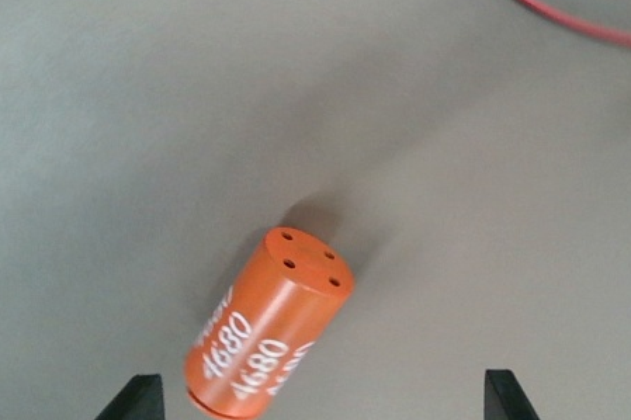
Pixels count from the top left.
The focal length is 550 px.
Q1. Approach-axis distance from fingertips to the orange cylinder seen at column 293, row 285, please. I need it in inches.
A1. 2.1 in

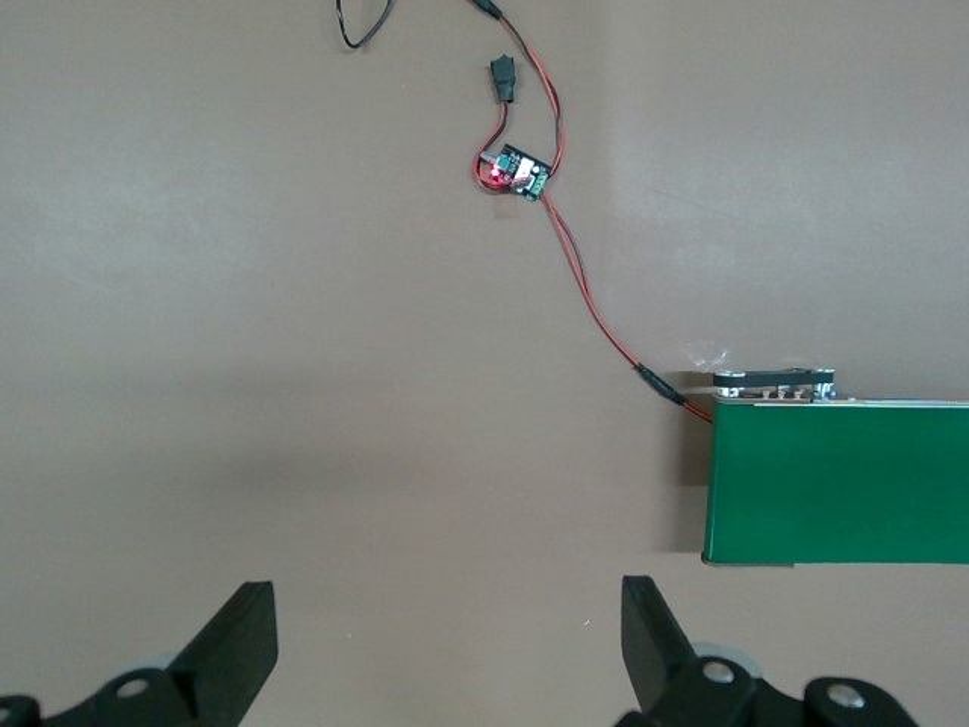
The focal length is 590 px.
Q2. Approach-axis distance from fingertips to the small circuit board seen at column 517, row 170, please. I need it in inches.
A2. 15.5 in

